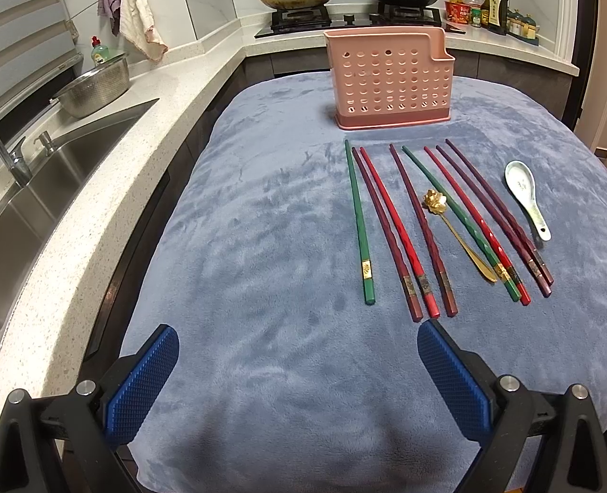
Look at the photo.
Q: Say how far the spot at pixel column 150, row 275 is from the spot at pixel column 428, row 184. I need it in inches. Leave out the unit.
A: 12.7
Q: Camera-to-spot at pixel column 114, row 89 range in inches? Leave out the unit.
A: 23.9
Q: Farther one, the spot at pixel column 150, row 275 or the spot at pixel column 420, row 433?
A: spot at pixel column 150, row 275
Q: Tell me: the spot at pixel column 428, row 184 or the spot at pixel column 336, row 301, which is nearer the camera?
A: spot at pixel column 336, row 301
